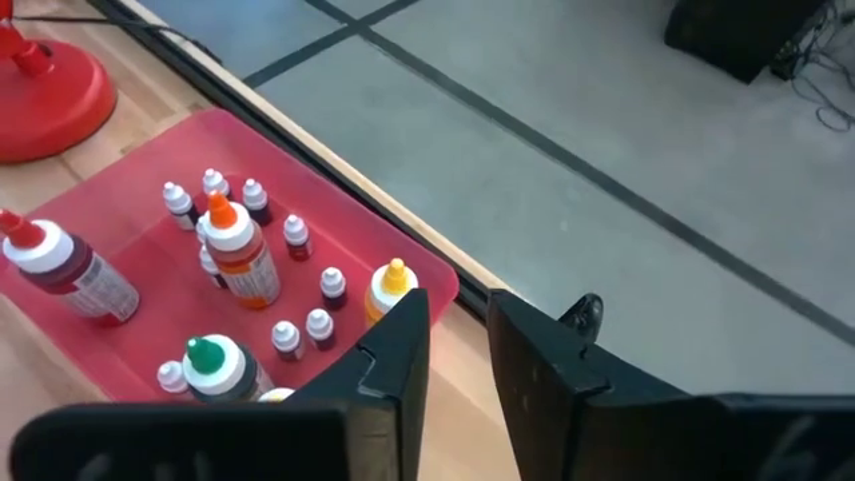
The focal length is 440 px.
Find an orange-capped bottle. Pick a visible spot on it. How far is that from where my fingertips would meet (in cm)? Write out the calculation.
Where the fingertips would meet: pixel (467, 312), depth ≈ 10.9 cm
Orange-capped bottle: pixel (235, 245), depth ≈ 26.3 cm
Ahead = object depth - fingertip depth = 26.3 - 10.9 = 15.4 cm
Right of the fingertips ≈ -12.5 cm
Down from the fingertips ≈ -1.4 cm
Total distance = √(ahead² + right² + down²) = √(15.4² + (-12.5)² + (-1.4)²) = 19.9 cm
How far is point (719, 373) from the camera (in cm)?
127.5
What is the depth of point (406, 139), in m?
1.645
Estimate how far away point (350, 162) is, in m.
1.557
